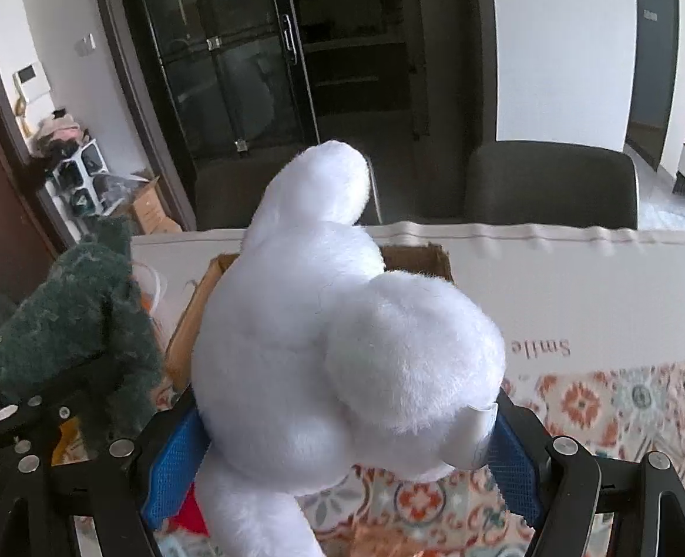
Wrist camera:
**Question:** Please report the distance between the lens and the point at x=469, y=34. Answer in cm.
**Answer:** 113.4 cm

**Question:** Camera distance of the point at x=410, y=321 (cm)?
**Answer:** 7.0 cm

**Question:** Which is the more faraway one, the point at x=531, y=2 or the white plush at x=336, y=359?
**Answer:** the point at x=531, y=2

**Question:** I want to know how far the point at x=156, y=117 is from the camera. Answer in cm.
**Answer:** 145.1 cm

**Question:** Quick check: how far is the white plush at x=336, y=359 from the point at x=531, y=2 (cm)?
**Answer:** 137.6 cm

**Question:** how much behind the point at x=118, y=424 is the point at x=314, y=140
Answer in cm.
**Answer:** 134.7 cm

